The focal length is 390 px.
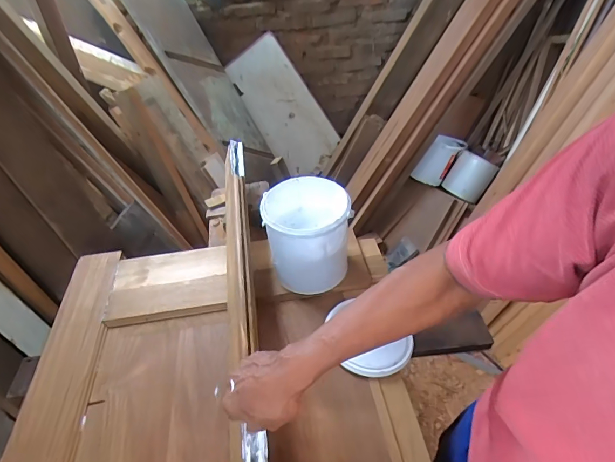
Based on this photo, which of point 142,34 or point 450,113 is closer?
point 142,34

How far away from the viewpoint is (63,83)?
1081mm

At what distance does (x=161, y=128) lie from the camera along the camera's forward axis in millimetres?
1321

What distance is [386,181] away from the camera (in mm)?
1660

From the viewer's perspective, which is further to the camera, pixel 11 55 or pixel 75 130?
pixel 75 130

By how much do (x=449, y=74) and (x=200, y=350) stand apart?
142.4cm

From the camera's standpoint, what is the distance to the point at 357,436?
64.6 cm

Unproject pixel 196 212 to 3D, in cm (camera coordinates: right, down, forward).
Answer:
(-40.5, -6.6, 142.0)

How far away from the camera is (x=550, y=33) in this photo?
1.657 meters

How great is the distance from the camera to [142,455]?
2.047 feet

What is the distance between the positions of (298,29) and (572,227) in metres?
1.508

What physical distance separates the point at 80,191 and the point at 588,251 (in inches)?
42.35

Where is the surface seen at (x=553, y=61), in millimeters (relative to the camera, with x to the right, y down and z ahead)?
(1078, -742, 1704)

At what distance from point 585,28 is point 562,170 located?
1.573 m

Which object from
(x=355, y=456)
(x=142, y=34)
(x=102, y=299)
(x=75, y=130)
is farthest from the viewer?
(x=142, y=34)

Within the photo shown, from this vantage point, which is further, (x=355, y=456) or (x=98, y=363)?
(x=98, y=363)

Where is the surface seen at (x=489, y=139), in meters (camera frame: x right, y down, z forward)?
(0.832, -0.419, 1.780)

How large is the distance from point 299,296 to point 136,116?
840 mm

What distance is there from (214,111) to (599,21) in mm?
1445

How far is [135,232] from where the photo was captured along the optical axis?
3.800ft

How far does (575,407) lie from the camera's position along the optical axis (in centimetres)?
27.9

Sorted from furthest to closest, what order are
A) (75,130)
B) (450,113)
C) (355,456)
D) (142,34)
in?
(450,113), (142,34), (75,130), (355,456)

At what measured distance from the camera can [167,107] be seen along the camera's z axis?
1380 mm
